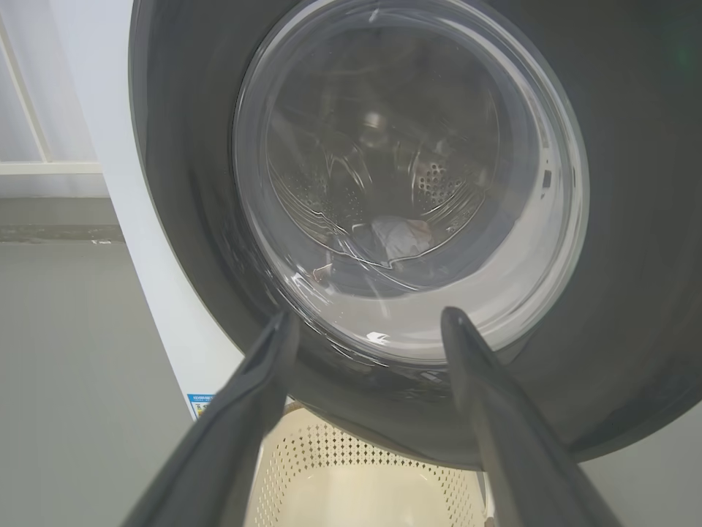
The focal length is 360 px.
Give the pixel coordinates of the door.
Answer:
[701,219]

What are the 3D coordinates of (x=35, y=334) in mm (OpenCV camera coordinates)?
(-666, 151, 787)

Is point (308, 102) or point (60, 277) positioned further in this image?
point (60, 277)

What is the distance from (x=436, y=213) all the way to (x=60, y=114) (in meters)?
1.170

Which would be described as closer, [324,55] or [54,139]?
[324,55]

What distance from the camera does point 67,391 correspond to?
0.675 metres

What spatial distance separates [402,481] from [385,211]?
403 millimetres

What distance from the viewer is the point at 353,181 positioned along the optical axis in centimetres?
40.1

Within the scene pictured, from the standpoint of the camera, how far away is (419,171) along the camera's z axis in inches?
15.44

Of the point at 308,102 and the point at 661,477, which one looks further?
the point at 661,477

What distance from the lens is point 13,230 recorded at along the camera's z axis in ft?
3.482

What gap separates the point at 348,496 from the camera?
0.520 m

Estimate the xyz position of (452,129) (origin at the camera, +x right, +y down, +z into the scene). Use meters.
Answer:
(0.106, -0.140, 0.363)

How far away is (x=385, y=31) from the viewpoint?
315mm

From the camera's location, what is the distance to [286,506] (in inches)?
19.82

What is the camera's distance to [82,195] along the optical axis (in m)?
1.173

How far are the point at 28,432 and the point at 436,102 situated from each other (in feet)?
2.613

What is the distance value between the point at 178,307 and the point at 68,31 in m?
0.289
